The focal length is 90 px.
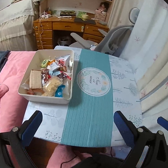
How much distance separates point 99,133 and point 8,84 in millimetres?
750

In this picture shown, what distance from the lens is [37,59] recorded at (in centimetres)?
46.2

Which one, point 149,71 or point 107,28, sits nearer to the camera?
point 149,71

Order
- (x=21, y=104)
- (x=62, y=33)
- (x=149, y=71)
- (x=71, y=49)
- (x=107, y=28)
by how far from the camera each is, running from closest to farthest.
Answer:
1. (x=149, y=71)
2. (x=21, y=104)
3. (x=71, y=49)
4. (x=107, y=28)
5. (x=62, y=33)

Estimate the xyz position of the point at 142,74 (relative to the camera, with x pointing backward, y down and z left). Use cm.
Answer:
(-48.1, -6.8, -40.4)

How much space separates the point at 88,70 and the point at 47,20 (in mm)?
1134

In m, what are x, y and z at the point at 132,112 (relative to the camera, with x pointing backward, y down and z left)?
(-0.421, 0.160, -0.286)

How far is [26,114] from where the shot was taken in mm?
314

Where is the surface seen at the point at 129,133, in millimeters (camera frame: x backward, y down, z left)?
(-69, 52, -49)

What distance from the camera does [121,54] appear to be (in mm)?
708

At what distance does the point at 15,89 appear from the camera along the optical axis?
0.494 meters

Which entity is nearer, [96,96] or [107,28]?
[96,96]

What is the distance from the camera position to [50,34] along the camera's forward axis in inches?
44.23

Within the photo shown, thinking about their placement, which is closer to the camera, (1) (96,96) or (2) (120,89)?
(1) (96,96)

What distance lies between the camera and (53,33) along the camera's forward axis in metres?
1.128

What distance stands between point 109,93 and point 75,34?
59.6cm

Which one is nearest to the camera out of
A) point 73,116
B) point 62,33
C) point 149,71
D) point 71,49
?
point 73,116

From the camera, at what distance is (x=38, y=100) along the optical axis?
332mm

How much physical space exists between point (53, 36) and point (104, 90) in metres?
1.252

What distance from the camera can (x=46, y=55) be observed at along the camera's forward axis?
1.620 ft

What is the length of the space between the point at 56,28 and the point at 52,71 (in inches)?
40.49

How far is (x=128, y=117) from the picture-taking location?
1.310ft

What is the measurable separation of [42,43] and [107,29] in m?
1.076
